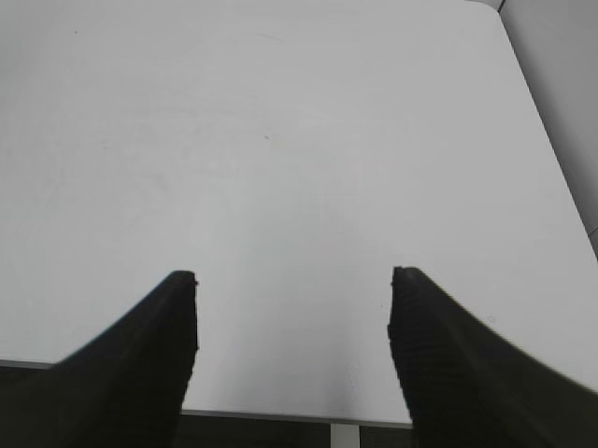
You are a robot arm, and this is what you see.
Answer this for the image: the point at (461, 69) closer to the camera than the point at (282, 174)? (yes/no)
no

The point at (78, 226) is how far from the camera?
15.3 inches

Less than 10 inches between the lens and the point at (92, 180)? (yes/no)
no

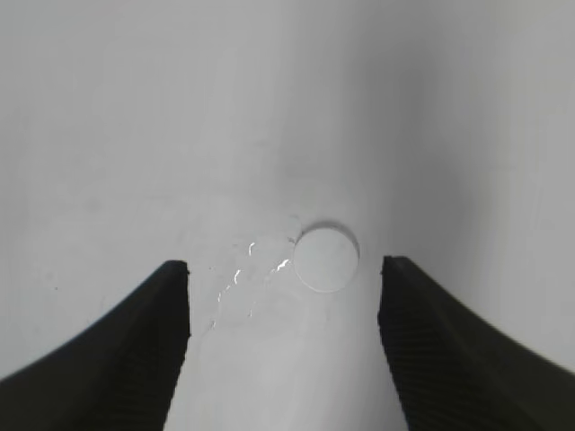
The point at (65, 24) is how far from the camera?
11.1 inches

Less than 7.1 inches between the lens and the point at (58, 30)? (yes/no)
no

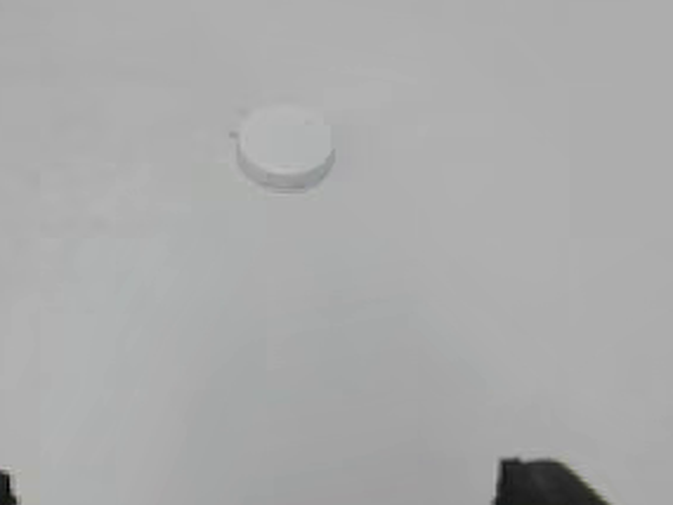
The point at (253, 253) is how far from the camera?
17.3 inches

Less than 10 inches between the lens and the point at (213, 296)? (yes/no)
no

